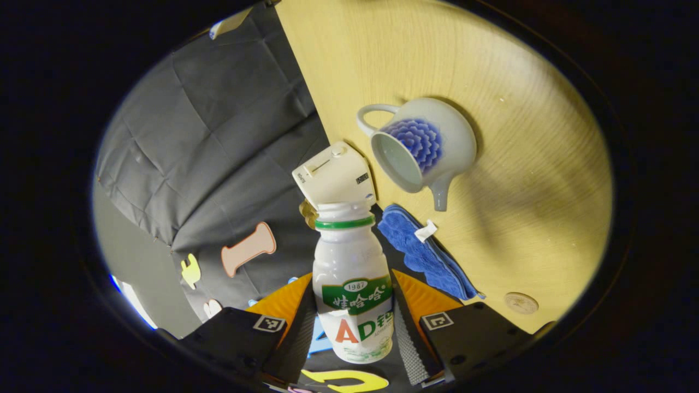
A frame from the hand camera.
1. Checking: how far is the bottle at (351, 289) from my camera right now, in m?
It's about 0.089m away.
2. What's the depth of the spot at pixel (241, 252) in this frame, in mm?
Approximately 523mm.
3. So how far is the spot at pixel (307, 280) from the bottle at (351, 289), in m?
Roughly 0.044m.
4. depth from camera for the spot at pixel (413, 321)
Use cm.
Around 6.4cm.
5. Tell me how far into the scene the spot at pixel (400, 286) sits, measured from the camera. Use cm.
I'd say 10.4cm.
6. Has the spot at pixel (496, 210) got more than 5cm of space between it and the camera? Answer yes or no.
Yes.
